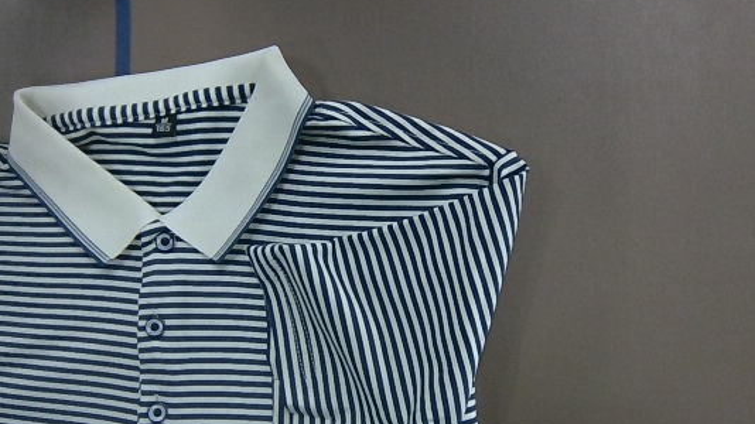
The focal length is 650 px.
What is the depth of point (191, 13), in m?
0.40
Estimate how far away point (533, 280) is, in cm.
36.0
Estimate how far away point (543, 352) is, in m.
0.36
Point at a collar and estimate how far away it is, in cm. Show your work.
Pixel: (92, 204)
Edges: (150, 72), (178, 235)
Apparent size = √((178 − 150)² + (235 − 72)²) = 165 px
Physical size ≈ 10.1 cm
Depth = focal length × physical size ÷ apparent size = 650 × 10.1 ÷ 165 = 39.8 cm
